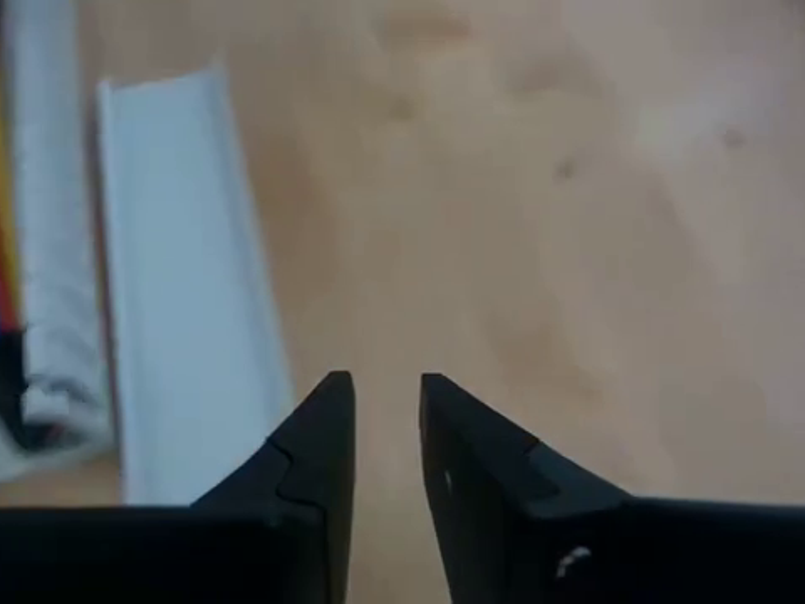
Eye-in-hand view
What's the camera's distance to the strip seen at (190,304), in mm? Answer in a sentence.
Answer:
The camera is 196 mm from the strip seen at (190,304).
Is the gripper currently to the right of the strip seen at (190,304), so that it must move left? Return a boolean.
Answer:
true
